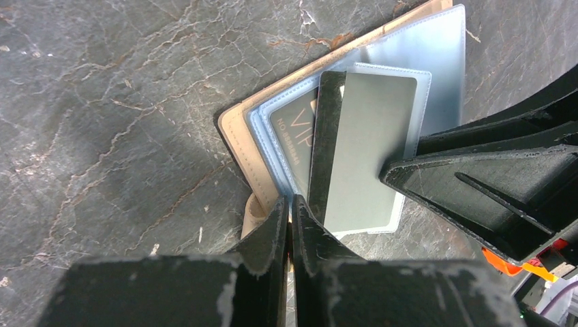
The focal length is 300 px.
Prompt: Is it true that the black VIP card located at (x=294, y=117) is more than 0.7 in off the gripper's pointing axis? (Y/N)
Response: Y

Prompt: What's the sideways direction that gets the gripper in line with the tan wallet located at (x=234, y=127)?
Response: left

